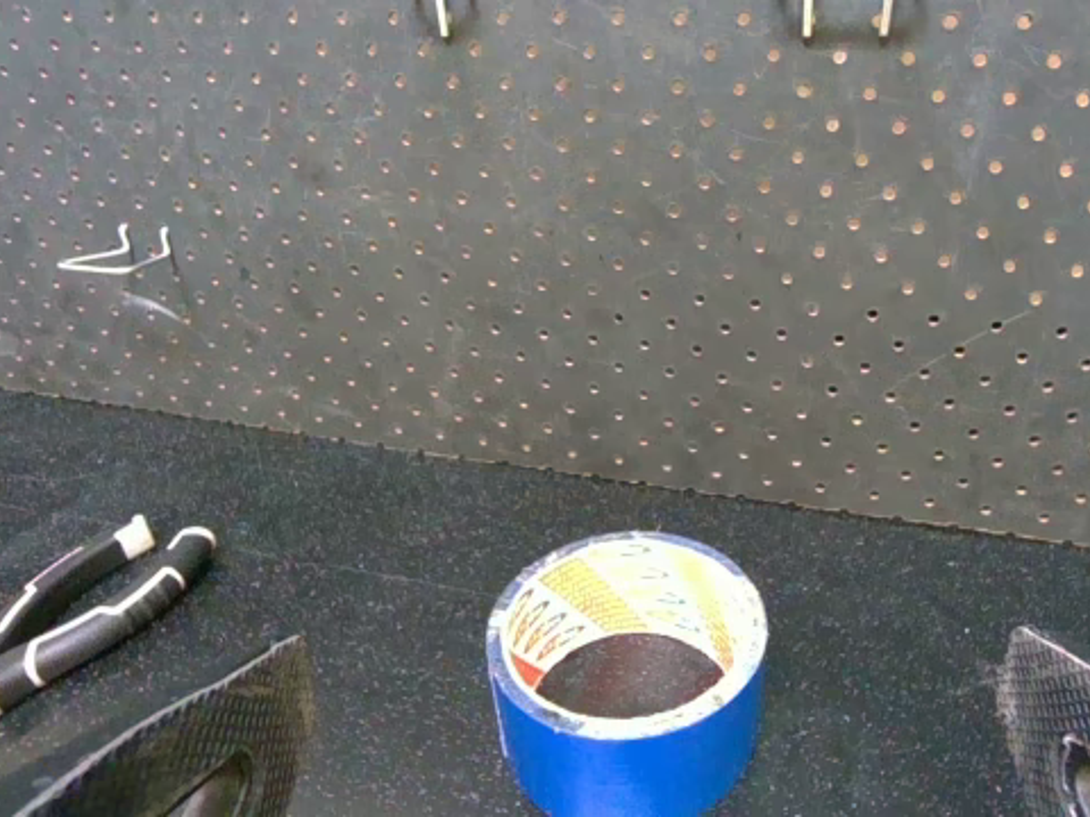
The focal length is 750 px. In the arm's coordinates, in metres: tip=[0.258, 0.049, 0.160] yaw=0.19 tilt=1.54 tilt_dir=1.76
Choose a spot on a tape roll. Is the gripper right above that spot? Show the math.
Tape roll: at (625, 672)
Where the gripper would land: below the picture
Offset right in the picture ≈ -0.015 m
Offset up in the picture ≈ 0.128 m
Picture right, in the arm's axes = (cos(yaw), sin(yaw)) = (cos(0.19), sin(0.19)) = (0.982, 0.189)
Picture up, in the arm's axes = (-sin(yaw), cos(yaw)) = (-0.189, 0.982)
Move = offset right × picture right + offset up × picture up = -0.015 × (0.982, 0.189) + 0.128 × (-0.189, 0.982) = (-0.039, 0.123) m
Target = tip + move = (0.258, 0.049) + (-0.039, 0.123) = (0.219, 0.172) m
Length of the move = √((-0.039)² + 0.123²) = 0.129 m
Lined up (within 0.02 m)? 0.129 ≥ 0.02, so no
